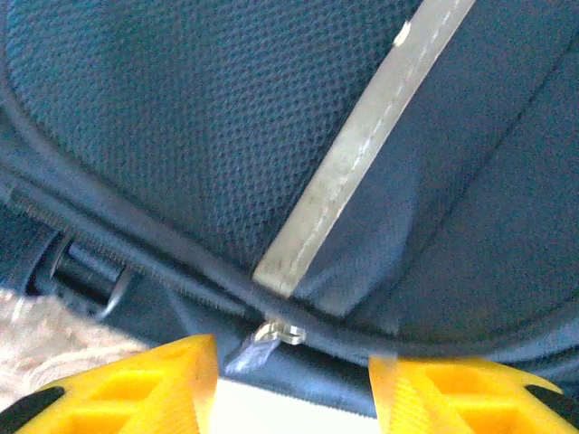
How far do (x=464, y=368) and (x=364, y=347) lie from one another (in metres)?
0.021

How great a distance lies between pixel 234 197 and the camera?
78mm

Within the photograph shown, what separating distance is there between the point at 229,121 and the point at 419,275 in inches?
2.06

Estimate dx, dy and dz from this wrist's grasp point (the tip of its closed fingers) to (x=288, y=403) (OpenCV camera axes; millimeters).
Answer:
(-2, 55, 77)

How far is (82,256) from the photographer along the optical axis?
13.7 centimetres

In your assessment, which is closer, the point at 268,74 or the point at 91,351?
the point at 268,74

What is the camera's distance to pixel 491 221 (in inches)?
2.74

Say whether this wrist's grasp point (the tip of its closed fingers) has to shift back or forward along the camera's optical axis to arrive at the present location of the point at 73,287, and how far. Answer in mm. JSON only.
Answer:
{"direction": "forward", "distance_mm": 46}

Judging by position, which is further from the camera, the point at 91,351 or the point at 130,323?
the point at 91,351

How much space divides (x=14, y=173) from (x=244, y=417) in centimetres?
14.2

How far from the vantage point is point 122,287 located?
137 mm

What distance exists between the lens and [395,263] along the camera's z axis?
0.233 feet

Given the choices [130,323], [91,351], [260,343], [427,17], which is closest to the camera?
[427,17]

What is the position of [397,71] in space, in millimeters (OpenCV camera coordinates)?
(21, -28, 69)

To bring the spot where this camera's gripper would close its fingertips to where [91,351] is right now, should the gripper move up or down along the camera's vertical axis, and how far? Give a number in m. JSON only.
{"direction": "down", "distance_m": 0.032}

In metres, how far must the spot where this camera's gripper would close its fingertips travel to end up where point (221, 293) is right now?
0.025

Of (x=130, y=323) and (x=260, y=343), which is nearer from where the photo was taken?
(x=260, y=343)

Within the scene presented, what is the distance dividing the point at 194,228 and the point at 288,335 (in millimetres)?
33

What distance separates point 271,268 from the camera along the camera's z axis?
0.250 ft

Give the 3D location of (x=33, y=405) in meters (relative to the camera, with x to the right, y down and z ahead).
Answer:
(-0.044, 0.032, 0.060)

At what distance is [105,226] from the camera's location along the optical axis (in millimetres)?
100

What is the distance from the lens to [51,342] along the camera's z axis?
0.178 meters

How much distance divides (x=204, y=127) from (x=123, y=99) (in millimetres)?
22

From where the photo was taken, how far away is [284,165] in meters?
0.075

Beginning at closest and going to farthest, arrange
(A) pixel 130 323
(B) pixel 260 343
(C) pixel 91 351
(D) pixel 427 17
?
(D) pixel 427 17 < (B) pixel 260 343 < (A) pixel 130 323 < (C) pixel 91 351

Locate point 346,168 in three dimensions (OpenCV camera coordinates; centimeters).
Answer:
(1.1, -1.0, 7.1)

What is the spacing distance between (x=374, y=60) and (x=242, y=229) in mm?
44
